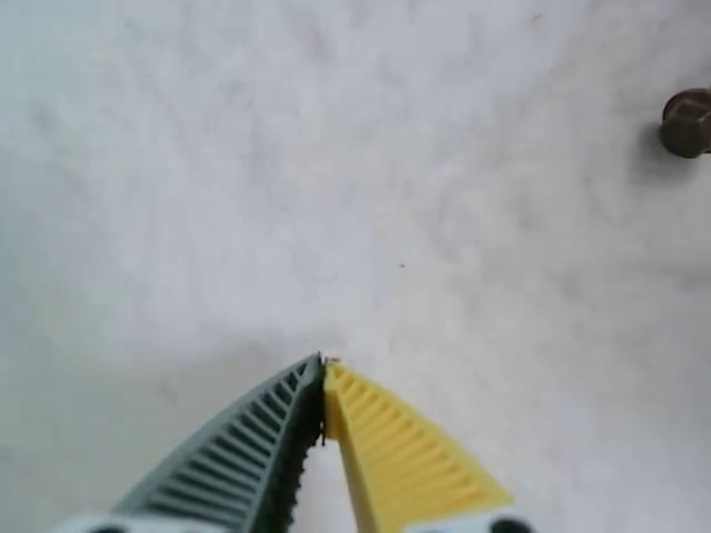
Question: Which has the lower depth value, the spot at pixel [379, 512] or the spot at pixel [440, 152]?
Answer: the spot at pixel [379, 512]

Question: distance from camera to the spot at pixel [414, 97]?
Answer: 5.8 inches

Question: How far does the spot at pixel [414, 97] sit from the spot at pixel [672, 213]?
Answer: 3.1 inches

